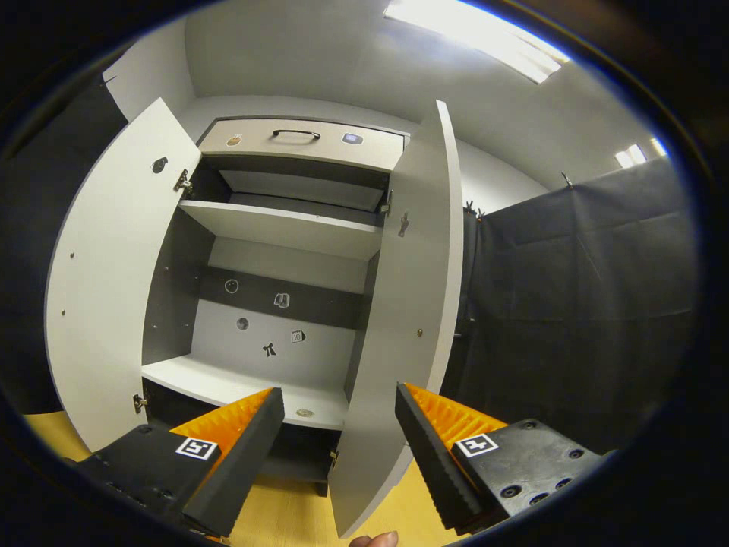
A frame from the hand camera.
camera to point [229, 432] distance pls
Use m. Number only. 0.08
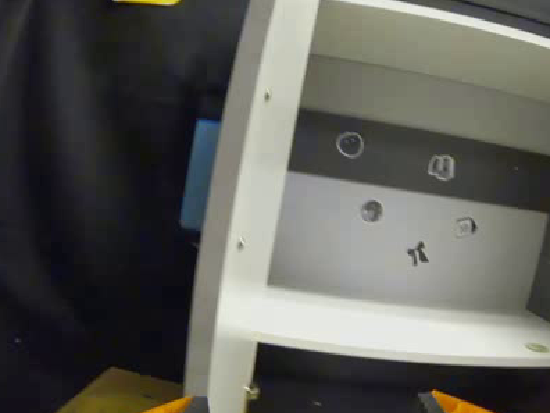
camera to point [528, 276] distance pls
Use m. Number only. 0.74
